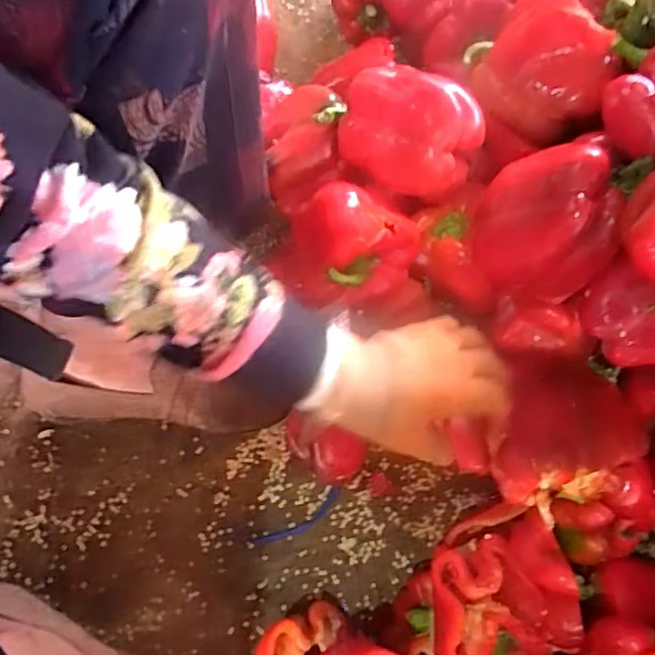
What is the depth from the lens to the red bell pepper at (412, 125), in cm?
47.4
